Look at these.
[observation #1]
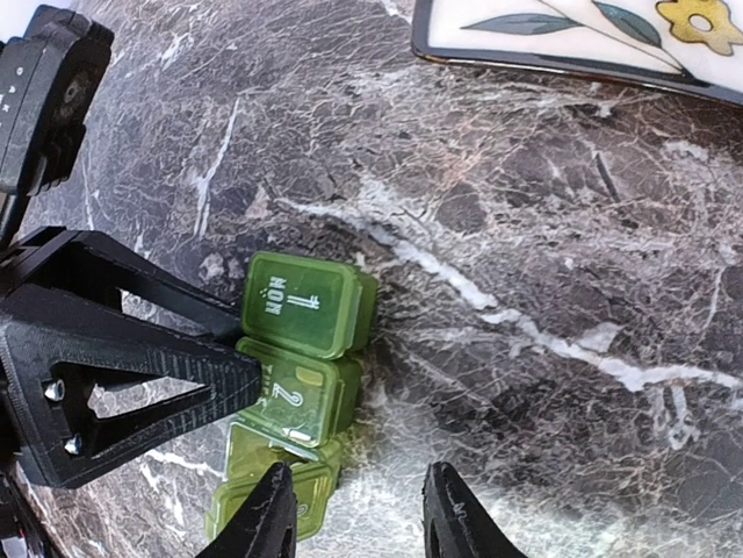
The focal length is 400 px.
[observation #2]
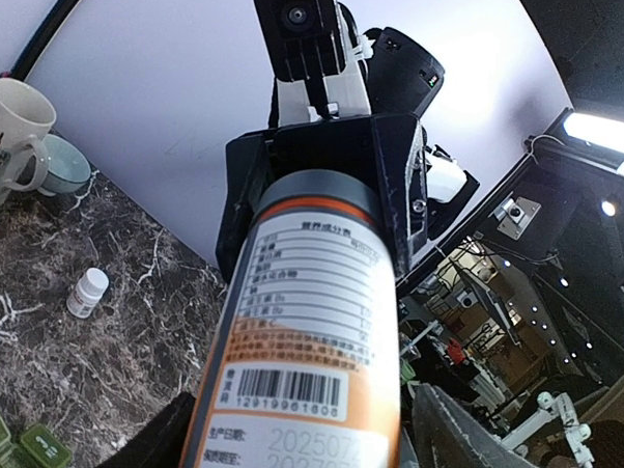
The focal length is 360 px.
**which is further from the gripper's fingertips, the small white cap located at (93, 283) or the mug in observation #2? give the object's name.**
The mug

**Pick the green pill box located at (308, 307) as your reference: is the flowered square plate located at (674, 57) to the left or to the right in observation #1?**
Right

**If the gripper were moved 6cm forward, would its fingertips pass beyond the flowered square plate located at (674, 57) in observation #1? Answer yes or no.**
Yes

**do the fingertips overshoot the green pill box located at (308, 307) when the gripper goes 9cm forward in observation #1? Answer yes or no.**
Yes

